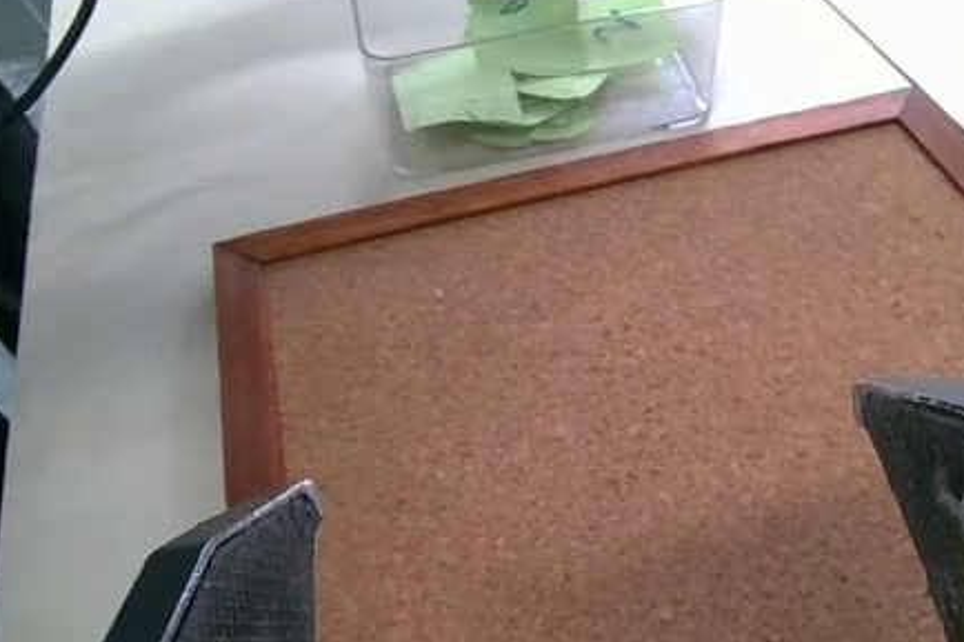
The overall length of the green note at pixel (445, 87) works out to 0.049 metres.
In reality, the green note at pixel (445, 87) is 0.028 metres wide.
